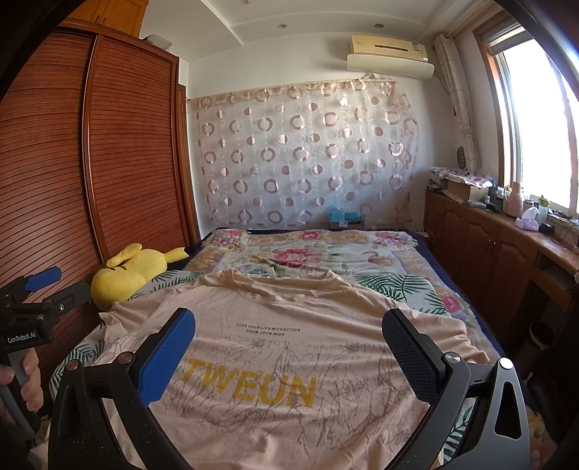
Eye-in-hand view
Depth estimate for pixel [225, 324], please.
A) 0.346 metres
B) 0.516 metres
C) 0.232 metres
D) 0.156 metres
A)
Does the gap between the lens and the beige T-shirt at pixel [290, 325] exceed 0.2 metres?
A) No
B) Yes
B)
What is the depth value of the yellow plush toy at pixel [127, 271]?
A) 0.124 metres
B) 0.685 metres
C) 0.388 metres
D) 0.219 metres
B)
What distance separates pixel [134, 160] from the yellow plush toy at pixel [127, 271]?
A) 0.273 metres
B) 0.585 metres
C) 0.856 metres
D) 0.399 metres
B)
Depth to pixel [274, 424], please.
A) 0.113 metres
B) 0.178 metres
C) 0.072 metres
B)
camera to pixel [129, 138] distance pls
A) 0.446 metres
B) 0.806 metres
B)
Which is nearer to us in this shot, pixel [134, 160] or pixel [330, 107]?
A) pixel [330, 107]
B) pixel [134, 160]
B)
